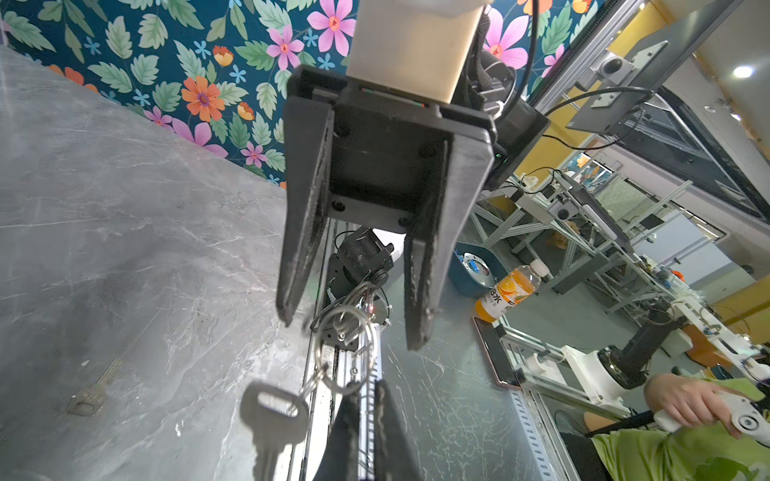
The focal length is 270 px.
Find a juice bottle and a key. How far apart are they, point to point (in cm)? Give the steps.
Juice bottle: pixel (519, 283), depth ≈ 65.9 cm
Key: pixel (86, 403), depth ≈ 25.5 cm
Gap across the image ≈ 64.1 cm
Depth gap = 65.9 - 25.5 = 40.4 cm
Straight-line distance = sqrt(gap across the image^2 + depth gap^2) = sqrt(64.1^2 + 40.4^2) = 75.8 cm
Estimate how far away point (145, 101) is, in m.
0.598
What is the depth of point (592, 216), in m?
0.510
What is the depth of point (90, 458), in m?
0.235
